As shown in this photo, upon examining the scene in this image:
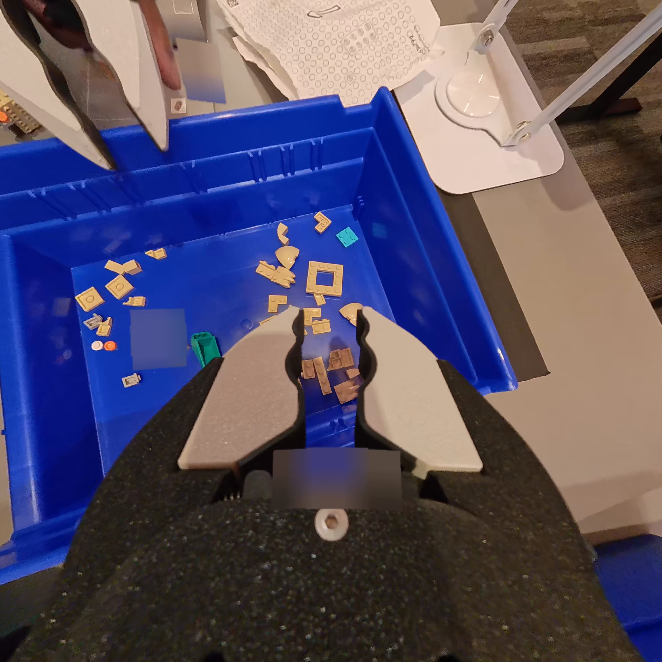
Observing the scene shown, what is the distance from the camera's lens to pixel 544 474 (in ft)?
0.204

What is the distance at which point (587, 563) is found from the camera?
0.049m

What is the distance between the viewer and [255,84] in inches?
12.03

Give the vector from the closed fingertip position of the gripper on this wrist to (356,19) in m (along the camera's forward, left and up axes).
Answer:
(0.128, -0.025, 0.296)

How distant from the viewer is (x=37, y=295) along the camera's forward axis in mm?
202

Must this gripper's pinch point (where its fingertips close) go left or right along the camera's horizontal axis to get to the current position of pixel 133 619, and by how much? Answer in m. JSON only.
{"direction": "left", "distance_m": 0.028}

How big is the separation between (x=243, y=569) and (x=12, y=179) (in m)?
0.248

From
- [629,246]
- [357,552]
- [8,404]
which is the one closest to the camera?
[357,552]

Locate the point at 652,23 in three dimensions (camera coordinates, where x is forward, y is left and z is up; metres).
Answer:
(0.210, -0.243, 0.232)

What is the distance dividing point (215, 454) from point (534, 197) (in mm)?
392

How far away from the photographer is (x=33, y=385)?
0.180 m

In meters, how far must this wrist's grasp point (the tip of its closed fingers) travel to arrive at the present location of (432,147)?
0.275

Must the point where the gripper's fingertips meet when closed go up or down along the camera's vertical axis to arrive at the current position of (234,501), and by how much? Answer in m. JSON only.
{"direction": "down", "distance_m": 0.041}

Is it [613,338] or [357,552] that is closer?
[357,552]

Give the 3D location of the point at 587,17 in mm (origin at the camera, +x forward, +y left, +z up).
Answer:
(1653, -1523, 1864)

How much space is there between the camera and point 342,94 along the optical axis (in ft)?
0.917

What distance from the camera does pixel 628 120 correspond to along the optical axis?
4.940ft

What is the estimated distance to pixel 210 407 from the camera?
76 mm

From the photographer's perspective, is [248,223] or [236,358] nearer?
[236,358]

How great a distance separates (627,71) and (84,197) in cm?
219.6

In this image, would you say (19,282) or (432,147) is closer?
(19,282)

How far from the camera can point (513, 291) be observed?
0.280 metres

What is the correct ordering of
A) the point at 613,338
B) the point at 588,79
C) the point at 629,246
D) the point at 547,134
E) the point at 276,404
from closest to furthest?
the point at 276,404 → the point at 588,79 → the point at 613,338 → the point at 547,134 → the point at 629,246

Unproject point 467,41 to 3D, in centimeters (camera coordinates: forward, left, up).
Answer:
(34.2, -16.8, 35.6)

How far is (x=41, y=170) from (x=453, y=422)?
255mm

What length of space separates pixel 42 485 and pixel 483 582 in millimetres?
238

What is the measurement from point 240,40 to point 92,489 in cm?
45.8
